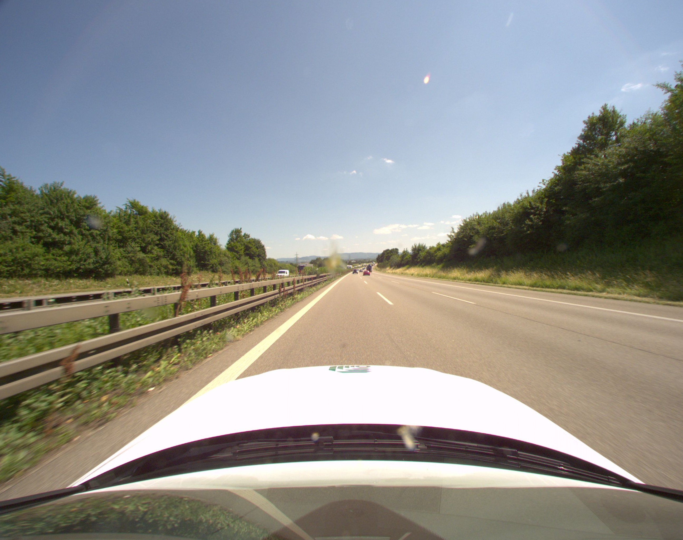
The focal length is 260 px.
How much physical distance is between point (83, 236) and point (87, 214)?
2.26 m

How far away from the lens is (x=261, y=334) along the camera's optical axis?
6.17m

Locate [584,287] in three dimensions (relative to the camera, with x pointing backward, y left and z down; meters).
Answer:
(-16.67, -15.53, 1.24)

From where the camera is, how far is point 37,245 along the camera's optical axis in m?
22.8

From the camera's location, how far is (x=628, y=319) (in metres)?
7.59

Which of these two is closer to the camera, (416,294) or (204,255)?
(416,294)

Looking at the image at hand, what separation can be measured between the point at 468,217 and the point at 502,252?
1408 centimetres

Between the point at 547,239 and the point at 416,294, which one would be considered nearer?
the point at 416,294

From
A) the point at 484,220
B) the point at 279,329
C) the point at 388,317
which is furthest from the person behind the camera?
the point at 484,220

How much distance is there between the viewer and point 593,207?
23.0 meters

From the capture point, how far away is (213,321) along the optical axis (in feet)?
18.8

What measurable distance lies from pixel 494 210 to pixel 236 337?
44817mm

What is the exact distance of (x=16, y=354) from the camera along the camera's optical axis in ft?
10.4

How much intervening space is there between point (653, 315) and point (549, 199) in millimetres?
25145

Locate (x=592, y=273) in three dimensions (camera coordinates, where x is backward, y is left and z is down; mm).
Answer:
(-18099, -17459, 375)

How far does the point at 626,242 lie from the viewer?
1981 cm

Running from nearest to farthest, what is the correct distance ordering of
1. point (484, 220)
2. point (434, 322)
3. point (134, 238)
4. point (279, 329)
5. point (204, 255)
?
1. point (279, 329)
2. point (434, 322)
3. point (134, 238)
4. point (484, 220)
5. point (204, 255)

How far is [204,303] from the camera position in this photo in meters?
7.12

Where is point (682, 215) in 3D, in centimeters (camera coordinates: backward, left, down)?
(-1612, -2119, -333)

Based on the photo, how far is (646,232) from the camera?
60.3ft

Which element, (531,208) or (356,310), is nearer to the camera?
(356,310)

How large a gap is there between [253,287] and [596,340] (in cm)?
911

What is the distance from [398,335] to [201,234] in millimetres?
50907
